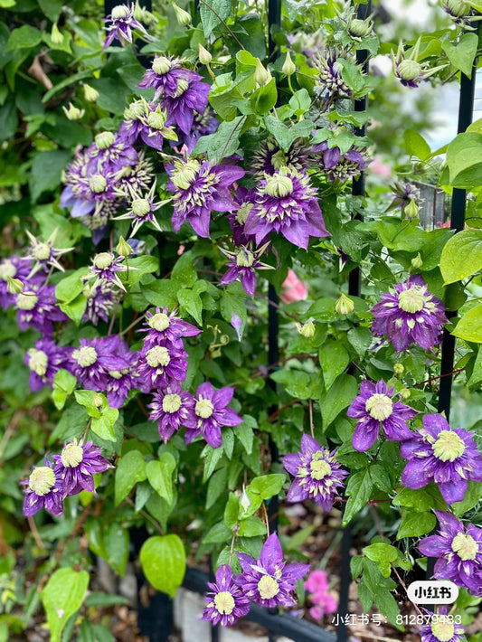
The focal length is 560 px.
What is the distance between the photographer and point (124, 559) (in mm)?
1150

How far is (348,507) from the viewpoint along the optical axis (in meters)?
0.76

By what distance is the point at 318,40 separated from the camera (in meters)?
1.00

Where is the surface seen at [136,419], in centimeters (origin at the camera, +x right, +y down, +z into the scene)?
(-21, 19, 110)

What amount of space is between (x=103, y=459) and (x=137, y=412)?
0.33 metres

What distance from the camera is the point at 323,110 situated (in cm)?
77

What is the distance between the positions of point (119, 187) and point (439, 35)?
0.50 metres

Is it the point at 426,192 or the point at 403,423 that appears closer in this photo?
the point at 403,423

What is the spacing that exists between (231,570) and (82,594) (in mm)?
478

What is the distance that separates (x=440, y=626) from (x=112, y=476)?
29.7 inches

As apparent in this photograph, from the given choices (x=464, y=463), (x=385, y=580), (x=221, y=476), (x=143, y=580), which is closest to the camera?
(x=464, y=463)

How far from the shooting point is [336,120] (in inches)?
29.5

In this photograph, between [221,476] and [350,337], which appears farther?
[221,476]

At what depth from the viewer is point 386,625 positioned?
1207mm

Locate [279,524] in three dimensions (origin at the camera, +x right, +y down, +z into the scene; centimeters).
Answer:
(8, 44, 121)

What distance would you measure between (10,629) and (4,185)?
1.17 m

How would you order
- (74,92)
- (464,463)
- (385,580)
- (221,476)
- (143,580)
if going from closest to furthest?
(464,463), (385,580), (221,476), (74,92), (143,580)

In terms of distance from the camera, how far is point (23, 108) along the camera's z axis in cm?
118

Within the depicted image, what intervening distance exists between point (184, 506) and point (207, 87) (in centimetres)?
84

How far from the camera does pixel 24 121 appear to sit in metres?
1.30

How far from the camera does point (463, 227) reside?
2.44 ft

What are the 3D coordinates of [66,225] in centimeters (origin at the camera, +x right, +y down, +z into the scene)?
(-33, -18, 107)

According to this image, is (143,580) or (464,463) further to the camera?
(143,580)
